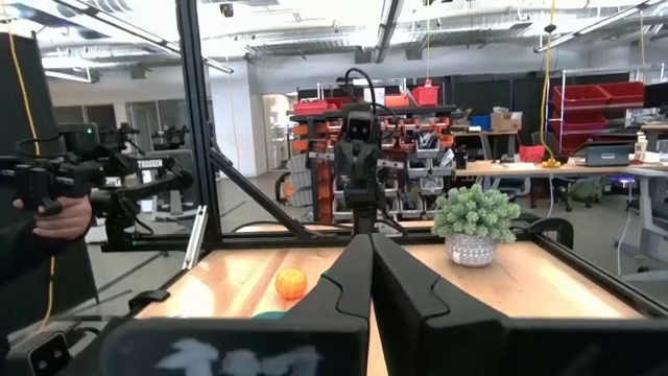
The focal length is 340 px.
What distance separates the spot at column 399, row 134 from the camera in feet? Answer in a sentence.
In camera coordinates, the spot at column 399, row 134 has a depth of 7.1ft.

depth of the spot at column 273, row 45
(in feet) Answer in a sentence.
The z-distance from the camera to the spot at column 273, row 45 is 15.4ft.

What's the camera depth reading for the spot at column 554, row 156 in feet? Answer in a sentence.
The spot at column 554, row 156 appears at a camera distance of 7.8ft.

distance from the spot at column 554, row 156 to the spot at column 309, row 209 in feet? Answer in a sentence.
As the crow flies, the spot at column 554, row 156 to the spot at column 309, row 209 is 6.0ft.

